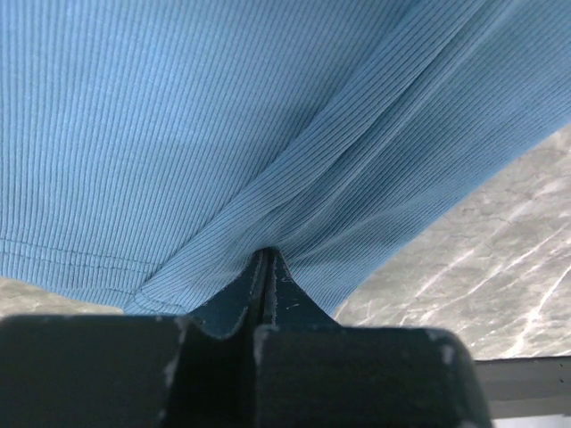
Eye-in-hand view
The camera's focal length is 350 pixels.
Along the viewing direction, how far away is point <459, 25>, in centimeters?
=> 9.3
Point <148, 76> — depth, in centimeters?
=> 9.9
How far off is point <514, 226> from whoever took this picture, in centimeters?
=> 15.6
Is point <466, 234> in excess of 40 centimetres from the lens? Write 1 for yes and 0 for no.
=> 0
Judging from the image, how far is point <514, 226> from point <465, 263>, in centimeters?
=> 2.8
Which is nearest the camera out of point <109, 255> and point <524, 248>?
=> point <109, 255>
